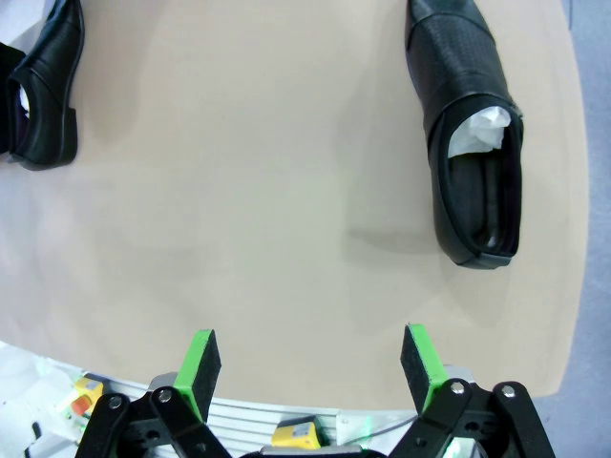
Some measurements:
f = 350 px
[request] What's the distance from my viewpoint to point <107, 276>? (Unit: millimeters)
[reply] 411 mm
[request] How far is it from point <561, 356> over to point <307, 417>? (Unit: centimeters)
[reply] 41 cm
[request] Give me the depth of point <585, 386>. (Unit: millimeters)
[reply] 1114 mm
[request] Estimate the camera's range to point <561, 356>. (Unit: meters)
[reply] 0.31 m
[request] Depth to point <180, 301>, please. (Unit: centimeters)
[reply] 39 cm
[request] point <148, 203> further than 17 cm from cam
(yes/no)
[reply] Yes
